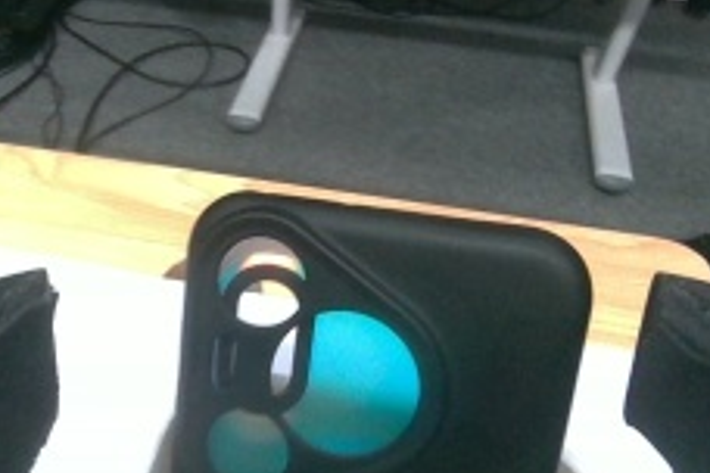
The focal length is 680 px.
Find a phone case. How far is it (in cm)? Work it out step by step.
Pixel: (378, 443)
Edge pixels: (180, 415), (558, 449)
Apparent size = sqrt((558 - 180)^2 + (449 - 415)^2) = 380 px
Real size: about 7.2 cm
Depth = focal length * real size / apparent size = 680 * 7.2 / 380 = 12.9 cm
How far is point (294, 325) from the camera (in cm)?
13.1
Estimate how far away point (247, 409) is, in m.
0.136
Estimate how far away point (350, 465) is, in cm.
13.4
